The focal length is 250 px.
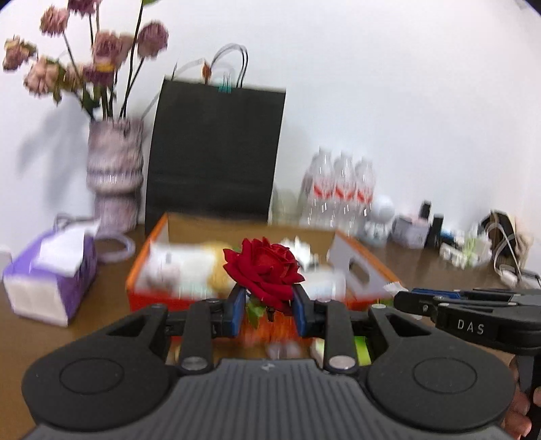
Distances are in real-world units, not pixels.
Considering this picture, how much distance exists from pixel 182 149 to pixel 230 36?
1.030ft

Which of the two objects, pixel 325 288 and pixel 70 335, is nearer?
pixel 70 335

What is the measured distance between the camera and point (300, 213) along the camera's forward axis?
2.042ft

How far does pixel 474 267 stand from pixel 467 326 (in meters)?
0.711

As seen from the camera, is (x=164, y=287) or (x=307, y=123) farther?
(x=307, y=123)

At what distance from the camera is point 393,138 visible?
0.645 meters

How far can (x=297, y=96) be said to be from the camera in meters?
0.558

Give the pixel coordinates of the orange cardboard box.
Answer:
[148, 298]

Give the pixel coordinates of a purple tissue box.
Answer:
(50, 274)

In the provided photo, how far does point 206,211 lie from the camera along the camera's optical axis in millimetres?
500

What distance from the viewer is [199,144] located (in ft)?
1.501

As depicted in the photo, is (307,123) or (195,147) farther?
(307,123)

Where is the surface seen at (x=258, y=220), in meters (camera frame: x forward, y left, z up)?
(0.522, 0.021, 0.014)

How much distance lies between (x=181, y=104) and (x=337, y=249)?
0.413 m

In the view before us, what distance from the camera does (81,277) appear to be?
0.260 meters

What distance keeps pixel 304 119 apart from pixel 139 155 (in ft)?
1.294

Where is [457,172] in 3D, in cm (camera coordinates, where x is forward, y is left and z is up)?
(73.4, -70.5, 20.8)

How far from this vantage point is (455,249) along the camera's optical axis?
0.626 metres

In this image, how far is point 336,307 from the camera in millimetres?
97
